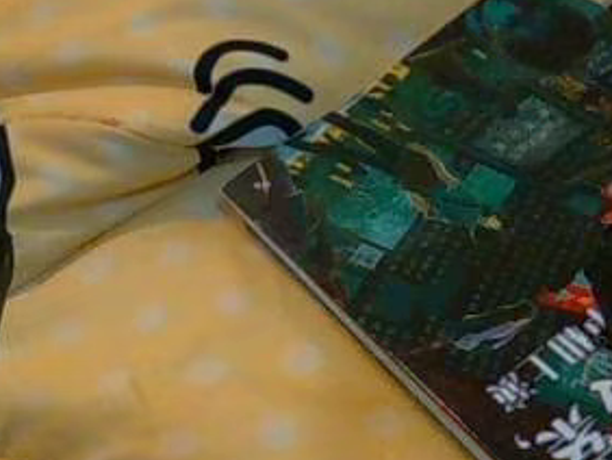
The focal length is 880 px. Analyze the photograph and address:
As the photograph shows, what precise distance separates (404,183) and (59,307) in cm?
12.0

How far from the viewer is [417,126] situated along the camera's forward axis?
0.29 metres

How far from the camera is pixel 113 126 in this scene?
0.956ft

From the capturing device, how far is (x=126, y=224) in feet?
0.98

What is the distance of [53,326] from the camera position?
284 mm

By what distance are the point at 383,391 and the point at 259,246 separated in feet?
0.22

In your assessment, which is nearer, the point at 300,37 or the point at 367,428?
the point at 367,428

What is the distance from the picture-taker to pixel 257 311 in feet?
0.90

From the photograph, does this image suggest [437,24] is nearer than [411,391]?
No

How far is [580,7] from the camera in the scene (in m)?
0.31

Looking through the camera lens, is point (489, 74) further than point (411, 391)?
Yes

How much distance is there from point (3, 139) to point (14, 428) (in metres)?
0.10

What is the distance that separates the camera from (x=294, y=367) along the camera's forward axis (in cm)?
25.9

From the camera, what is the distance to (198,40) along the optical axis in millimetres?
300

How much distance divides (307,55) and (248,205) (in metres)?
0.06

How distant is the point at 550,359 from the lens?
9.36 inches

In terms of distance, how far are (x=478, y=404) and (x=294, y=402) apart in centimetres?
5.1

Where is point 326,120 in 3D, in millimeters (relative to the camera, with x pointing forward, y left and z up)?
(299, -7, 38)

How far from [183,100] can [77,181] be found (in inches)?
1.78

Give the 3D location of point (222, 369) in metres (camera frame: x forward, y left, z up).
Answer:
(0.263, 0.025, -0.041)

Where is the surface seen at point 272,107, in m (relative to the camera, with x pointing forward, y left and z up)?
(0.297, 0.012, 0.042)
